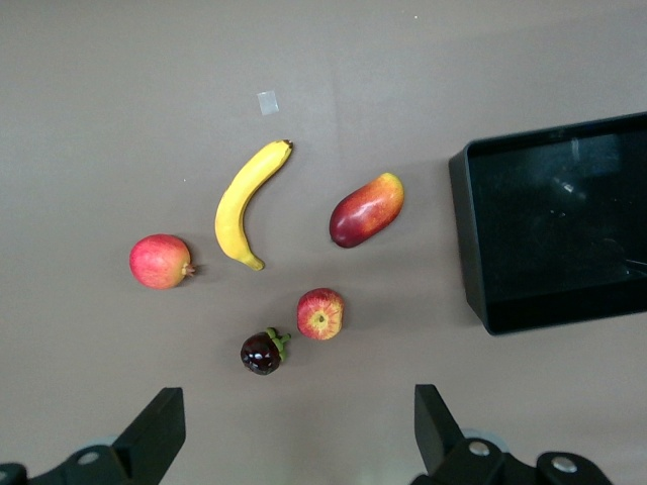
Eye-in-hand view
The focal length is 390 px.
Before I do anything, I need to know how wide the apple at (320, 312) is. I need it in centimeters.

Approx. 6 centimeters

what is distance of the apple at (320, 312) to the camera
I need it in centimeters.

Approx. 53 centimeters

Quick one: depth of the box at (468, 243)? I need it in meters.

Approx. 0.51 meters

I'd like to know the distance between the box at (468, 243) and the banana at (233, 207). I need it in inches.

Approx. 12 inches

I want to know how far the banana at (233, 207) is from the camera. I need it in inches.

Approx. 21 inches

